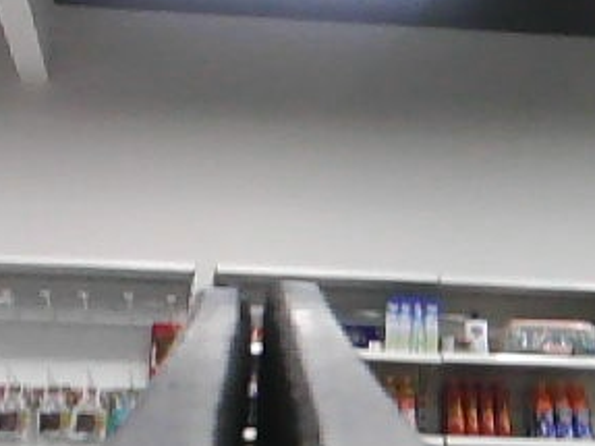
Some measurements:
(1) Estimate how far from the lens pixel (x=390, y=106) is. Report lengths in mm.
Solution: About 4908 mm.
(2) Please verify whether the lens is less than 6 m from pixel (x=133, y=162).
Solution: Yes
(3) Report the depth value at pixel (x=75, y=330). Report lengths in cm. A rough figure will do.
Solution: About 435 cm.
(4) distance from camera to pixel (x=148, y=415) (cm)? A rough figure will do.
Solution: 9 cm from the camera.
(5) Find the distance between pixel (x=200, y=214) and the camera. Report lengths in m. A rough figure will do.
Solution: Maybe 4.64 m.
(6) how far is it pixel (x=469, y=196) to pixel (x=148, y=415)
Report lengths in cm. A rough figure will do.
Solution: Just about 480 cm.
